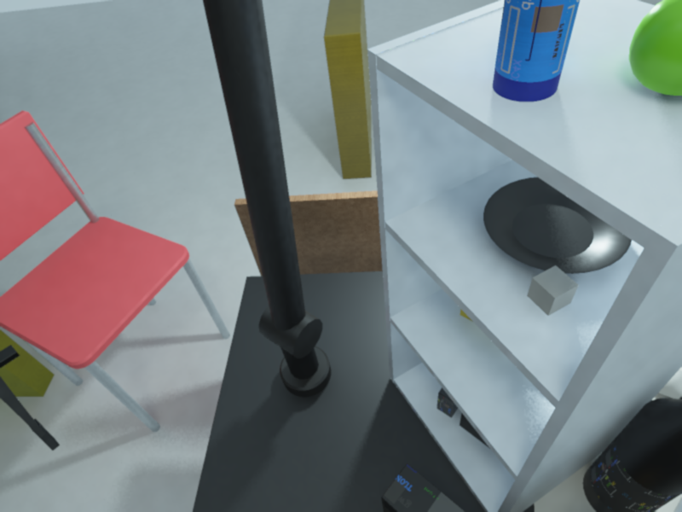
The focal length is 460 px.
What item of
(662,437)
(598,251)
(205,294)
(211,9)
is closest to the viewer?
(211,9)

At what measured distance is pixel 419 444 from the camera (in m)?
0.779

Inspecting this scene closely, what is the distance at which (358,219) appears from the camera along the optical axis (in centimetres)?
106.1

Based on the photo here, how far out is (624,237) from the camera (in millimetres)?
471

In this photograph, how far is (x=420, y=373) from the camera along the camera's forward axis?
2.782 feet

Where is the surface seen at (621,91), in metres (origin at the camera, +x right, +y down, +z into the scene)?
(0.196, -0.114, 0.321)

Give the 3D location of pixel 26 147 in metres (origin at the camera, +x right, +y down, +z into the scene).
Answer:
(-0.862, -0.297, 1.257)

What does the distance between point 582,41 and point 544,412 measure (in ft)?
1.400

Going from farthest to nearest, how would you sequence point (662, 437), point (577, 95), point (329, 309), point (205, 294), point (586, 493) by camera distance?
point (205, 294) > point (329, 309) > point (586, 493) > point (662, 437) > point (577, 95)

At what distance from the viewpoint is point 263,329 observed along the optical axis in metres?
0.754

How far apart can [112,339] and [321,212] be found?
65.7cm

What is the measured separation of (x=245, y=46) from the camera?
43.9 centimetres

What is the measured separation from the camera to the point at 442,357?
0.643 metres

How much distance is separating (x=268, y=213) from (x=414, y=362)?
433 mm

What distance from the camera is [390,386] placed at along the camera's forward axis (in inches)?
33.59

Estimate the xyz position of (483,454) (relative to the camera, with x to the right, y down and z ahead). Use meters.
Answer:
(0.231, 0.320, 0.742)

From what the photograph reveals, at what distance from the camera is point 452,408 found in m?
0.759

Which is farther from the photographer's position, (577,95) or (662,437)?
(662,437)

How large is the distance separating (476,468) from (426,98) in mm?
608

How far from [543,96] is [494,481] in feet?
2.011

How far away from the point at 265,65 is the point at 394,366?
549 mm

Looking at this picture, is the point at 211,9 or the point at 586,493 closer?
the point at 211,9

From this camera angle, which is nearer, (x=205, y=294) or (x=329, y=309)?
(x=329, y=309)
